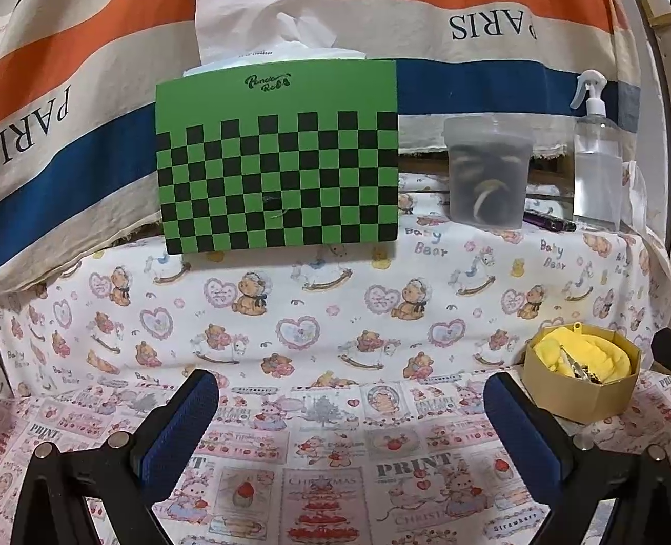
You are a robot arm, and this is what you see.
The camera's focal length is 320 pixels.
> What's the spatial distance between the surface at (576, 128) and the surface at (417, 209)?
Approximately 24.2 centimetres.
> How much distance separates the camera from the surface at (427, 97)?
Its depth is about 30.4 centimetres.
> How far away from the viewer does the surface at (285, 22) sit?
I'd say 22.2 centimetres.
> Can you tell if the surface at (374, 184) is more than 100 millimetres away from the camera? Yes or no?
yes
